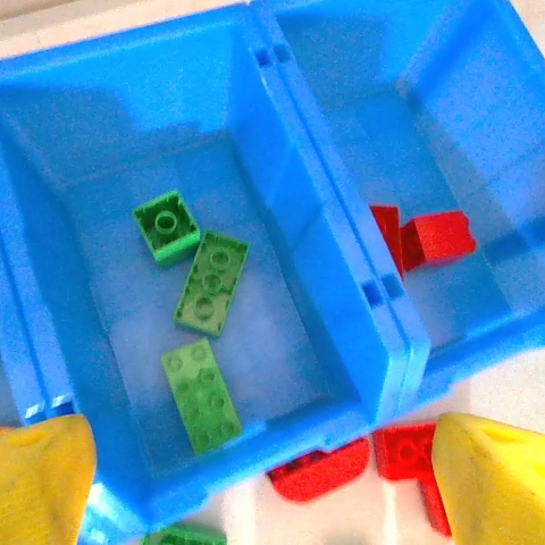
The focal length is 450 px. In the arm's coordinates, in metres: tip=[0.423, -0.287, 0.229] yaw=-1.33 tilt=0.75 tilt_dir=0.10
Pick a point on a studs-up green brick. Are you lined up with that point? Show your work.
Studs-up green brick: at (195, 380)
Spot straight below the gripper: (222, 418)
Offset right in the picture ≈ -0.017 m
Offset up in the picture ≈ 0.022 m
Picture right, in the arm's axes = (cos(yaw), sin(yaw)) = (cos(-1.33), sin(-1.33)) = (0.238, -0.971)
Picture up, in the arm's axes = (-sin(yaw), cos(yaw)) = (0.971, 0.238)
Move = offset right × picture right + offset up × picture up = -0.017 × (0.238, -0.971) + 0.022 × (0.971, 0.238) = (0.017, 0.022) m
Target = tip + move = (0.423, -0.287) + (0.017, 0.022) = (0.440, -0.265) m
Distance to move = √(0.017² + 0.022²) = 0.028 m
Lined up (within 0.02 m)? 0.028 ≥ 0.02, so no
